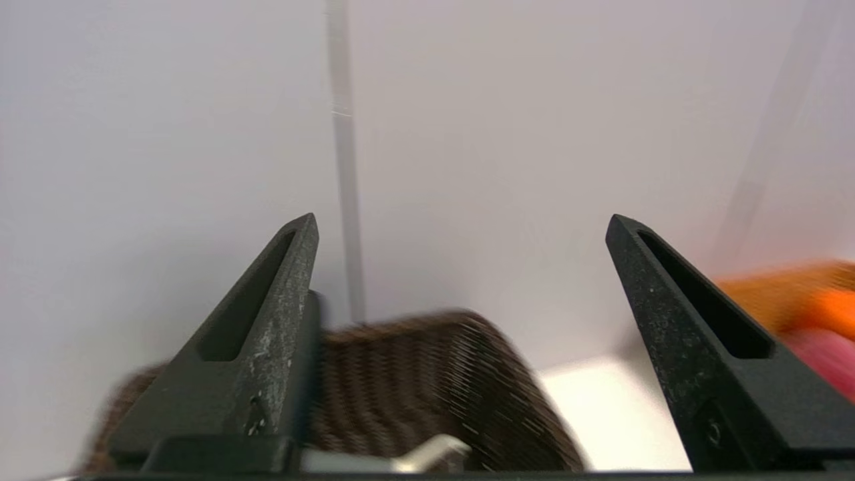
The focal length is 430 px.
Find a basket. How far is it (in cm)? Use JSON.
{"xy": [425, 376], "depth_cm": 40.3}
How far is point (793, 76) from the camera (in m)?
0.384
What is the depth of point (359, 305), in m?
0.368
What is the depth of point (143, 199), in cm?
28.2
